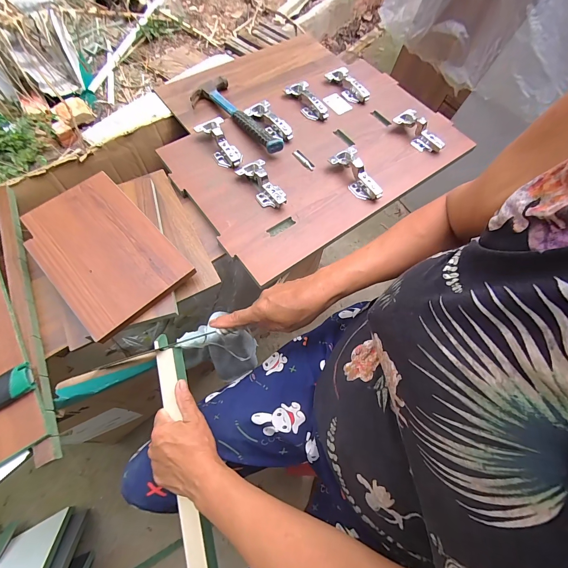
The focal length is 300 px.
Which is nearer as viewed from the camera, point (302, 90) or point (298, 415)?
point (298, 415)

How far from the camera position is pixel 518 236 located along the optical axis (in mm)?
193

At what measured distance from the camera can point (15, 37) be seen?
110.6 centimetres

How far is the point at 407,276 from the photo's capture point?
0.278 m

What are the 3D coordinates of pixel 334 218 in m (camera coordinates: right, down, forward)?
(0.090, -0.117, 0.531)

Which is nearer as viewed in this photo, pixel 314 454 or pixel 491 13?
pixel 314 454

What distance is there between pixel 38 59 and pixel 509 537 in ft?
5.958

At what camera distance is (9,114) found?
3.800 feet

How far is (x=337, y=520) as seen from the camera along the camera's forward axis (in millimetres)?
391

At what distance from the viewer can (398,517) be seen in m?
0.276

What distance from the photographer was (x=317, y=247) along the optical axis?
50.7 centimetres

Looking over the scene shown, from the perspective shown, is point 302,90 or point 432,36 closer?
point 302,90

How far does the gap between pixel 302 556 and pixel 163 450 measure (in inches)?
7.73

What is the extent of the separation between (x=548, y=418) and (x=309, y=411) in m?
0.283

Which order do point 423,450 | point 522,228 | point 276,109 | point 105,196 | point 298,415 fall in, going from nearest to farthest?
point 522,228, point 423,450, point 298,415, point 105,196, point 276,109

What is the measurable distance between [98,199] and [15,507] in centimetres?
79.4

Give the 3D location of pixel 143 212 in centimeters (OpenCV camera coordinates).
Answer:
(-23.0, -11.6, 48.3)

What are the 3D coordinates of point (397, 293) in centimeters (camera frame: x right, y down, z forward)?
(10.4, 0.8, 26.9)

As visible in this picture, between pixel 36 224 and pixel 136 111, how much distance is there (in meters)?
1.134

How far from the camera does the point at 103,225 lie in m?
0.470

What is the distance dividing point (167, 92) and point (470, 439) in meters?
0.801

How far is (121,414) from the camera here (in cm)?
62.0

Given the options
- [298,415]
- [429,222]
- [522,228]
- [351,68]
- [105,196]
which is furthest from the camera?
[351,68]
